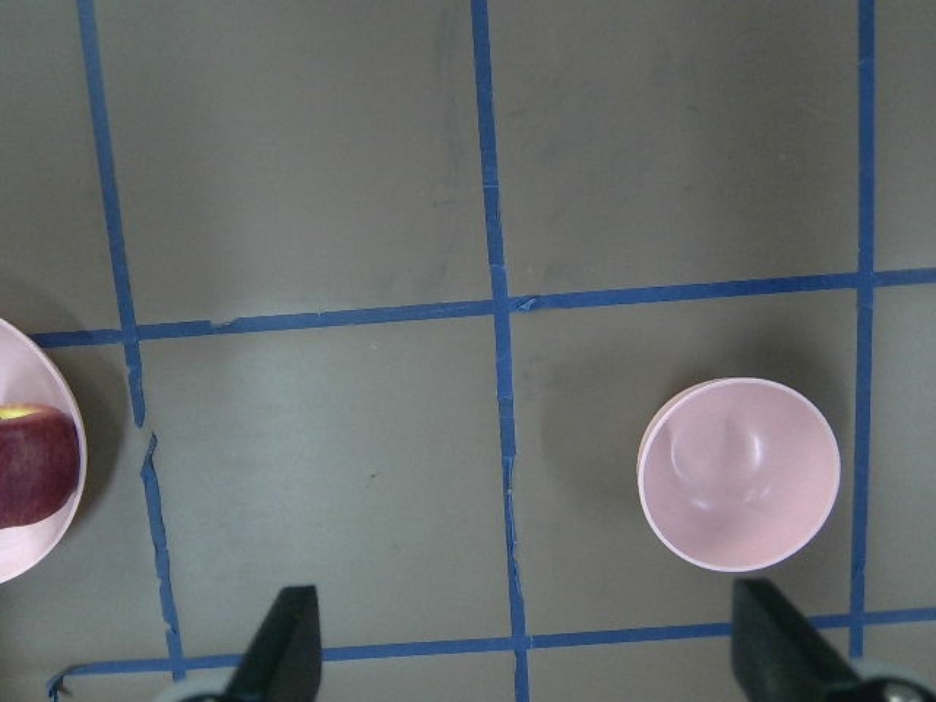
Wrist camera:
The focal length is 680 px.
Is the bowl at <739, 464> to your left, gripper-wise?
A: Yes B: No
B
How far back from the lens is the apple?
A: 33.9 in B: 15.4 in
B
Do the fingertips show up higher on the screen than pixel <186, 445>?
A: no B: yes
A
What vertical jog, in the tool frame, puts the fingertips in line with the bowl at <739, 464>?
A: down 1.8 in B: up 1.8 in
A
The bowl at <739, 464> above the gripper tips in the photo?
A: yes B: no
A
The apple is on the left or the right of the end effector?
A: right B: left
B
